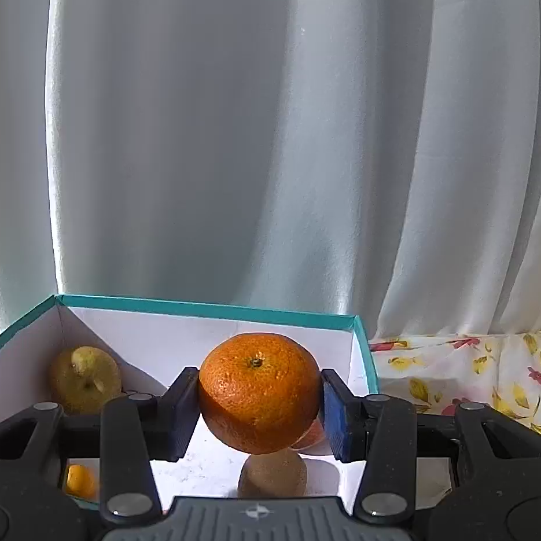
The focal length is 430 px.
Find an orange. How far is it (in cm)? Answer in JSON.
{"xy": [258, 382], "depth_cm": 11.9}
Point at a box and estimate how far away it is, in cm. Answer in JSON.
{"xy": [153, 338], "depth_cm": 37.9}
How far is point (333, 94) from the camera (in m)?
0.349
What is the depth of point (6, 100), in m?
0.332
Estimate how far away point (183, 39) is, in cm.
32.8
